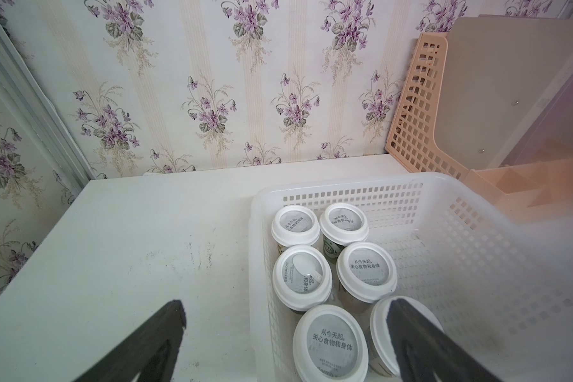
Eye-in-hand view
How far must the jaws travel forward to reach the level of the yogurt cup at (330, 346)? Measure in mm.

About 57mm.

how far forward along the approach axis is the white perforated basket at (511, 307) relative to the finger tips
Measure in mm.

120mm along the approach axis.

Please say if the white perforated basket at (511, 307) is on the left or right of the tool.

It's right for the white perforated basket at (511, 307).

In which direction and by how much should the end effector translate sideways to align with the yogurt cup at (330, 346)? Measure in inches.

About 1.6in right.

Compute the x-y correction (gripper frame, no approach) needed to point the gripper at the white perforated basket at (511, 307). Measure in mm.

Go 291mm right and 166mm down.

